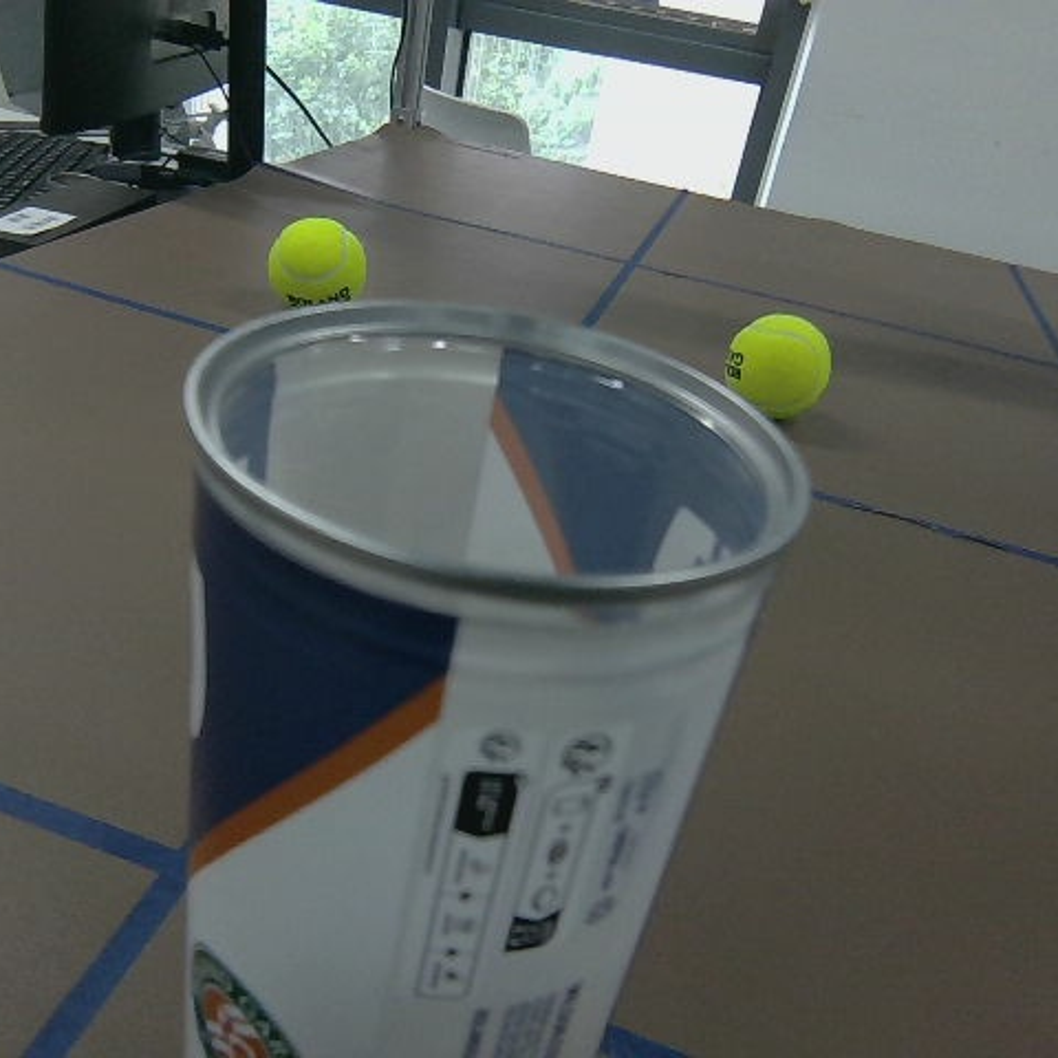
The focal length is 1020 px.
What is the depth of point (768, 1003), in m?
0.31
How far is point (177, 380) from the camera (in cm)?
61.3
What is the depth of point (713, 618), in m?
0.11
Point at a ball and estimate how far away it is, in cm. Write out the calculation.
Position in the image: (314, 258)
Endpoints: (270, 265), (364, 255)
Size in the image = √((364 - 270)² + (265 - 255)²) = 95 px
Real size ≈ 6.6 cm
Depth = focal length · real size / size in the image = 1020 · 6.6 / 95 = 70.9 cm
